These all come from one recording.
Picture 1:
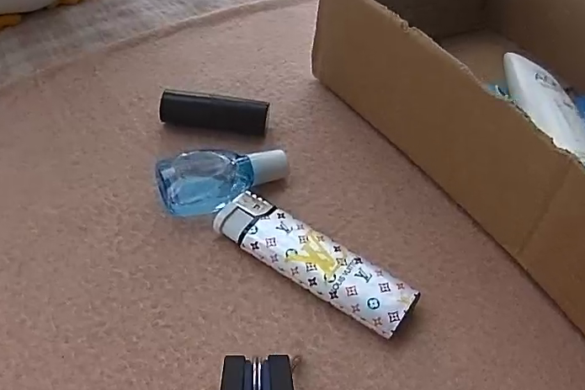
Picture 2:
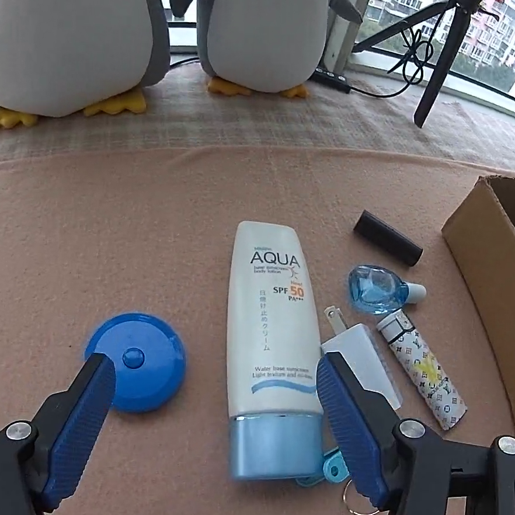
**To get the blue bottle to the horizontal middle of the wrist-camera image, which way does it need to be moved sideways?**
Left.

